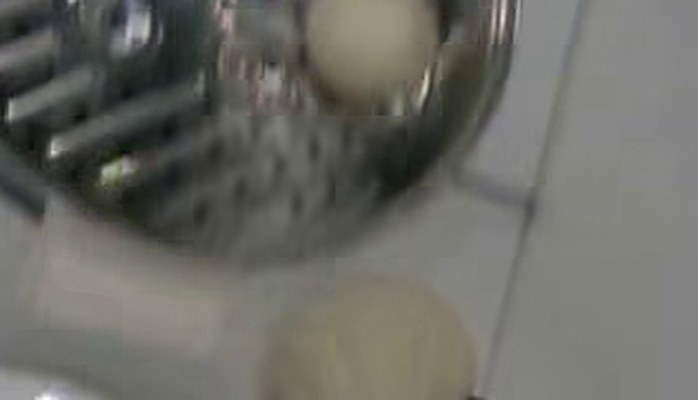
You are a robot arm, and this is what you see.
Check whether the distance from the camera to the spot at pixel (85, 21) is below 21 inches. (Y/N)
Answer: Y
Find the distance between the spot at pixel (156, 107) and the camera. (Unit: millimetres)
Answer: roughly 372 millimetres
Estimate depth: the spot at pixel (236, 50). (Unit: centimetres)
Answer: roughly 39.2 centimetres
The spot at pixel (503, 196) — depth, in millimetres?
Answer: roughly 638 millimetres
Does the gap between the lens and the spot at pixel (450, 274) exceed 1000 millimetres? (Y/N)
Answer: N
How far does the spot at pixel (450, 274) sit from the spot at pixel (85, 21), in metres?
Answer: roughly 0.359 metres
